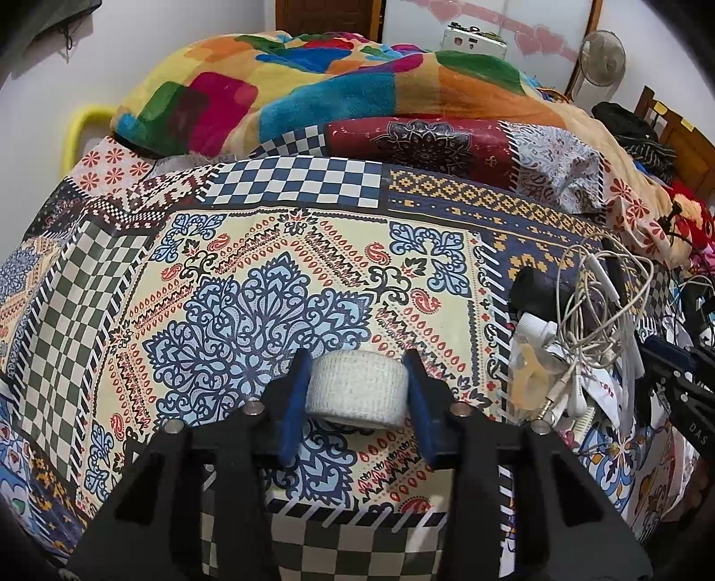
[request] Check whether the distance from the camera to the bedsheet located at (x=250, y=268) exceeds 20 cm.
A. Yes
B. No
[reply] B.
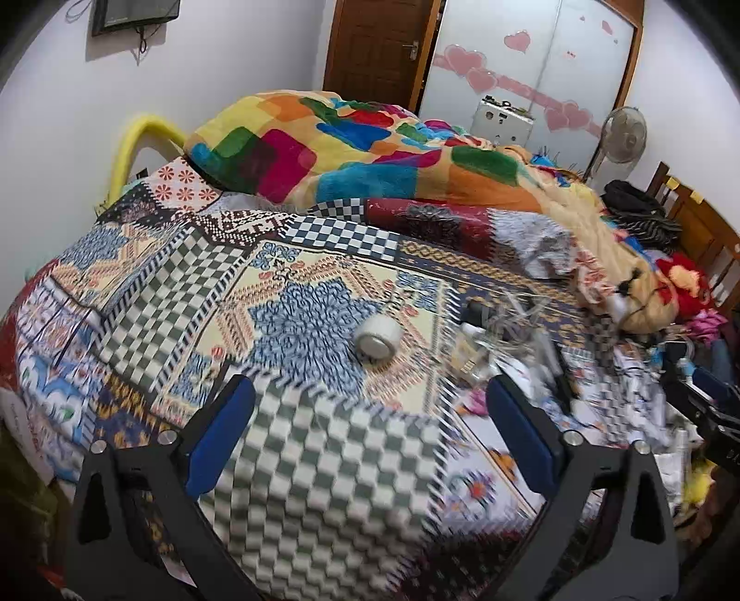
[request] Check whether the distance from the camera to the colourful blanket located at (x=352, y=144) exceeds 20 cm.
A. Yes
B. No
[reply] A.
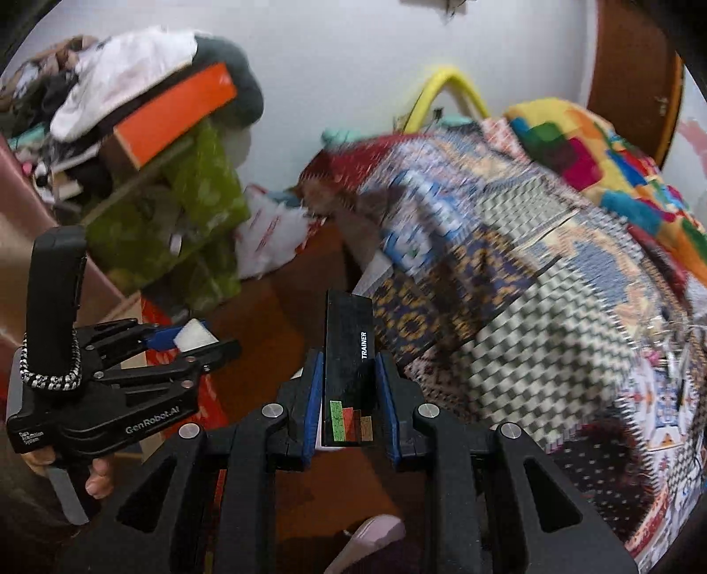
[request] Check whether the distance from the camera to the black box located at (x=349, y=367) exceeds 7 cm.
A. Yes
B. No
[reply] A.
